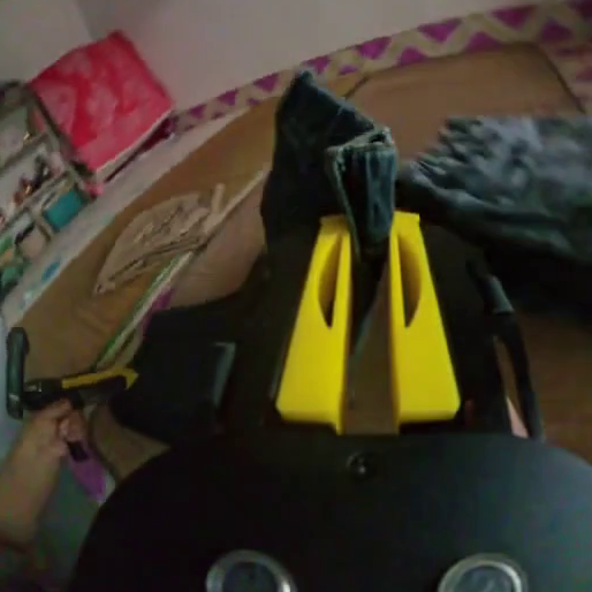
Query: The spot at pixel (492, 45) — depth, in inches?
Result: 45.6
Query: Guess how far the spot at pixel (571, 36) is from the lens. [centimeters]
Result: 88.0
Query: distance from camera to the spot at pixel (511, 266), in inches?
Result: 13.9
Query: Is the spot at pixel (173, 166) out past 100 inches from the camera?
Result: No.
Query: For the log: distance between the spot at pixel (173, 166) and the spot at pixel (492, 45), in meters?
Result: 2.003
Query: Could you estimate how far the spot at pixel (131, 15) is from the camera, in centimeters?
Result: 203.3
